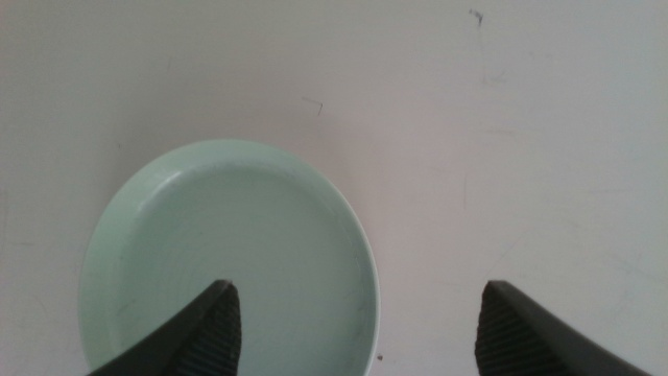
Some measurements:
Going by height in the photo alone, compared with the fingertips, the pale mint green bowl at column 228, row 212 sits higher.
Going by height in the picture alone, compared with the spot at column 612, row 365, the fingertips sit higher.
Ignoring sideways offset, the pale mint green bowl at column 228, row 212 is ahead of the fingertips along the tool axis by 172 mm.
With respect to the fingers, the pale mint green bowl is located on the left.
